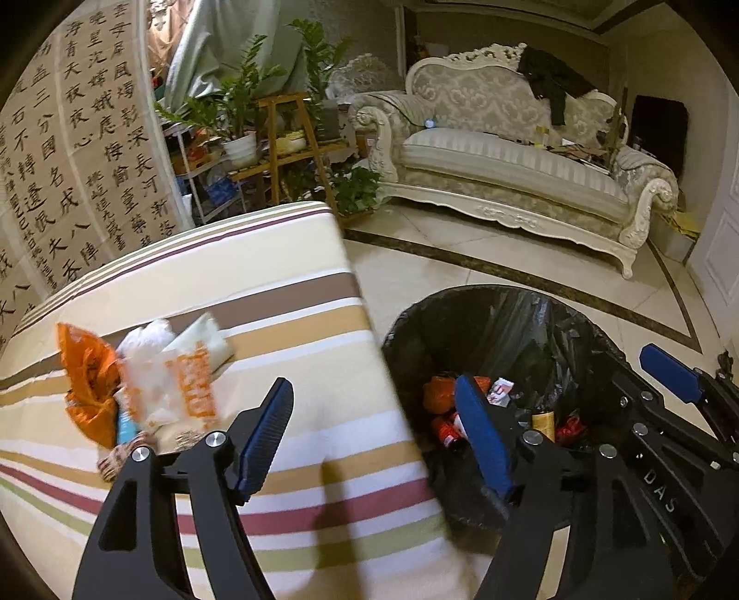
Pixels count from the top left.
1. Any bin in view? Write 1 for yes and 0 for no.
1
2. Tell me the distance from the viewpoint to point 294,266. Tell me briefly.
Around 9.3 inches.
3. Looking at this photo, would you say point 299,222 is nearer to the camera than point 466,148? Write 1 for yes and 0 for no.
1
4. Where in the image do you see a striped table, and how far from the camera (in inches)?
259,286, 8.6 inches
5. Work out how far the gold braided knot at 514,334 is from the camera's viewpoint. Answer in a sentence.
I can't tell, because I don't see any gold braided knot.
